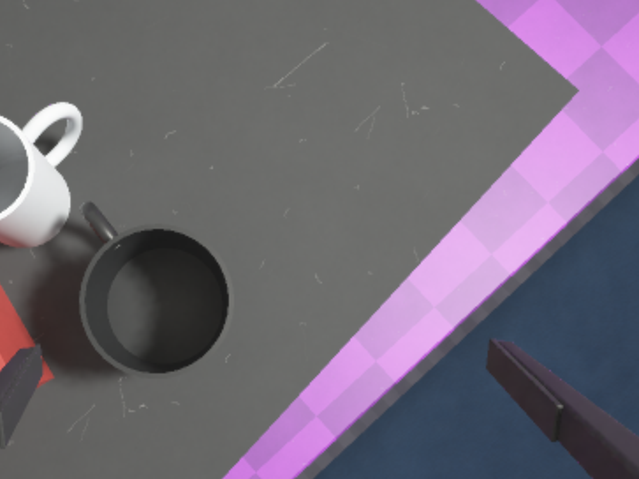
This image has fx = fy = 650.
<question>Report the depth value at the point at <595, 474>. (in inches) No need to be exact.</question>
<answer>4</answer>
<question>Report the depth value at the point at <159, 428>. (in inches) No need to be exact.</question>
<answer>17</answer>
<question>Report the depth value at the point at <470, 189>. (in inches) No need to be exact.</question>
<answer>20</answer>
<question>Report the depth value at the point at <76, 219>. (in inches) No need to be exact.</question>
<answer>18</answer>
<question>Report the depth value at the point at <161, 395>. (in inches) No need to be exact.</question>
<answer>17</answer>
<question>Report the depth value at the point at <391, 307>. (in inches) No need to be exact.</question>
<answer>19</answer>
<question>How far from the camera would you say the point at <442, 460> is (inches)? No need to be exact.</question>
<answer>36</answer>
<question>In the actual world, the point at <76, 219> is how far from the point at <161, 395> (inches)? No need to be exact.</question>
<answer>6</answer>
